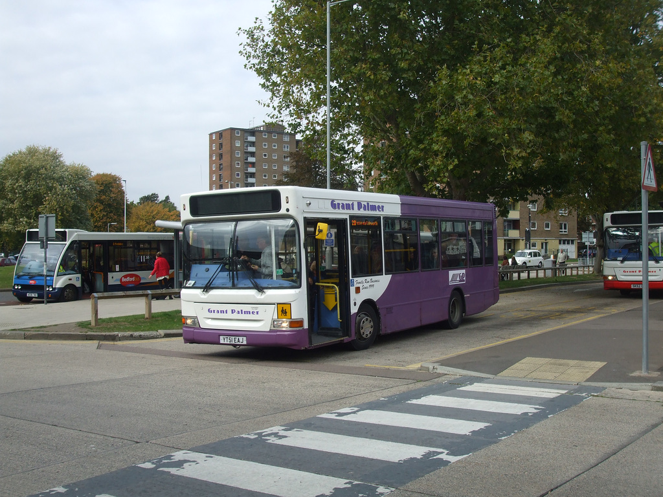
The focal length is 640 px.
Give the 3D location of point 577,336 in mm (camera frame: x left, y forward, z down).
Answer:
(-4979, 13008, 1786)

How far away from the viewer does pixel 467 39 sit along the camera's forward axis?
22812 mm

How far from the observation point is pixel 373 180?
94.2 feet

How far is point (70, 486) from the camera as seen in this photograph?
4750 mm

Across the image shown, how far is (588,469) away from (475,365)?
4931mm

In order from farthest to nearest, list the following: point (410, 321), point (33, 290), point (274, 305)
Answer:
point (33, 290)
point (410, 321)
point (274, 305)

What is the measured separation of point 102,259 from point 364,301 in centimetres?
1901

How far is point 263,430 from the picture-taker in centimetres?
641

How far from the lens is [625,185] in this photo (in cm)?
3309

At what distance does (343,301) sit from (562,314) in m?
9.31

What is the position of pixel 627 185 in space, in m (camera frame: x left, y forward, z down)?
(-15.23, 33.16, -3.25)

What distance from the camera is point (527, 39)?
2083cm

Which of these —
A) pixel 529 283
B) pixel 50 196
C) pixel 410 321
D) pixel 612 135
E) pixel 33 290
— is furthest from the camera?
pixel 50 196

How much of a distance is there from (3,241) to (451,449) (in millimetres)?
68993

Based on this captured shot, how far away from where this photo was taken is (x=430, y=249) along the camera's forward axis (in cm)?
1432

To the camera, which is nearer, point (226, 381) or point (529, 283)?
point (226, 381)

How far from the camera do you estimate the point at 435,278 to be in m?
14.4

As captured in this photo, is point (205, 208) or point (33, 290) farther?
point (33, 290)

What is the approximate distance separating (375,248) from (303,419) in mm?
6002

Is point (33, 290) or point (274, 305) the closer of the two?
point (274, 305)

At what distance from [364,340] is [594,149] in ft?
51.3

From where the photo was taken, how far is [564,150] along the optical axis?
21.3m

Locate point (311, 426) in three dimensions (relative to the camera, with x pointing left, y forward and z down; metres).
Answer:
(0.20, 6.53, 1.81)
